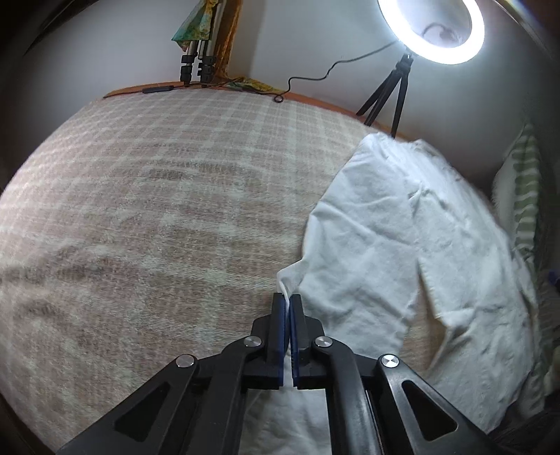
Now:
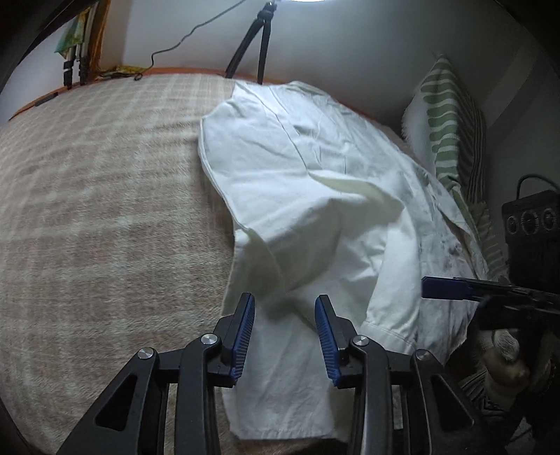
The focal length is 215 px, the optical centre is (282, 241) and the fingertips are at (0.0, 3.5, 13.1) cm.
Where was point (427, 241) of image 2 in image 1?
[512, 316]
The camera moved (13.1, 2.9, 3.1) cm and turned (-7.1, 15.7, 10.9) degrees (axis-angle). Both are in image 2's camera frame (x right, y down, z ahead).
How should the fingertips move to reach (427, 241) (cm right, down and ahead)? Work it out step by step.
Same point in image 1: (512, 316)
Lens distortion: too large to triangulate
Depth by eye ≈ 26.3 cm
Right of the camera ≈ 21.2 cm
Down from the camera ≈ 0.0 cm
Offset = (right, down, depth) - fingertips = (21.2, 0.0, 26.3) - (0.0, 3.5, 13.1) = (21.2, -3.5, 13.2) cm
Between the fingers? no
